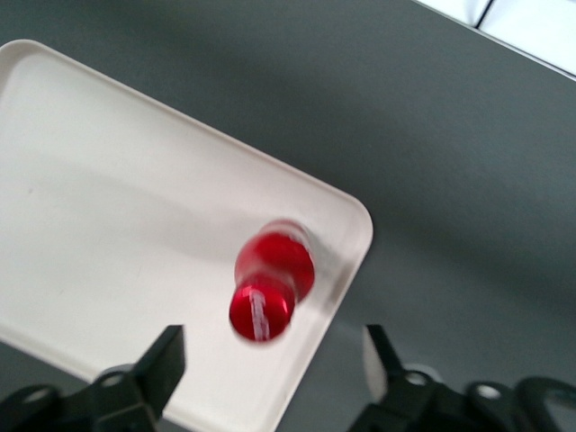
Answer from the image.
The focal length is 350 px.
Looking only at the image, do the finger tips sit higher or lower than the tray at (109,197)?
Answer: The finger tips are lower in the image.
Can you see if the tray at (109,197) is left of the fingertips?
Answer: Yes
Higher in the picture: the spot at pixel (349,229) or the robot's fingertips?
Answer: In the picture, the spot at pixel (349,229) appears higher than the robot's fingertips.
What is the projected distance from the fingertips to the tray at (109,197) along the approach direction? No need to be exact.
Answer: 18cm more.
